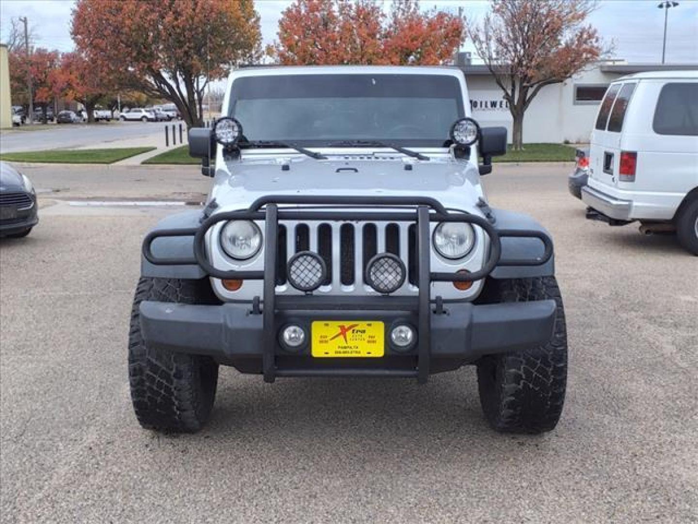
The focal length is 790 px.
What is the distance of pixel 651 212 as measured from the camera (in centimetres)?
875

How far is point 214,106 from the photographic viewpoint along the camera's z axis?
8.12 meters

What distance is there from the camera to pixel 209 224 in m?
3.43

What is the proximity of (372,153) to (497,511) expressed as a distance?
2.25 metres

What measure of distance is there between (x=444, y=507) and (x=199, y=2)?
69.4 feet

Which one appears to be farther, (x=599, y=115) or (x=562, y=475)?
(x=599, y=115)

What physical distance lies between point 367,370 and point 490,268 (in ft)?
2.29

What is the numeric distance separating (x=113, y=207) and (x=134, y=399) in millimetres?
9912

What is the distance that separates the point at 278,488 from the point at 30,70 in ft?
241

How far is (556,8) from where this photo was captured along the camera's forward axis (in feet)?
76.5

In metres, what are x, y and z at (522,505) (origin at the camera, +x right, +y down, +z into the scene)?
(0.74, 1.04, 3.37)

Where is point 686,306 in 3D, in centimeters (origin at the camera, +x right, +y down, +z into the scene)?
(287, 38, 672)

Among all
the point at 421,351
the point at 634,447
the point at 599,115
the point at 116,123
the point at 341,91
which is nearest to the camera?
the point at 421,351

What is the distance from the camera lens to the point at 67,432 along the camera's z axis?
4.17m

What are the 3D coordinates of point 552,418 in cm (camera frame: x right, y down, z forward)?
(101, 78, 392)

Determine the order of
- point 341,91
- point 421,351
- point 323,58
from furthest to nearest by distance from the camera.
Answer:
point 323,58, point 341,91, point 421,351

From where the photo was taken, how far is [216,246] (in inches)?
140

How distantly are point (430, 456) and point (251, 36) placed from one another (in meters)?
22.1

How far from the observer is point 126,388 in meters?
4.83

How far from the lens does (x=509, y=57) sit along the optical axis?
77.4 feet

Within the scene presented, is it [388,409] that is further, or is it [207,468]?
[388,409]

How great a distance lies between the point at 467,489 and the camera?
3.53m

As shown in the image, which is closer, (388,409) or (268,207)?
(268,207)
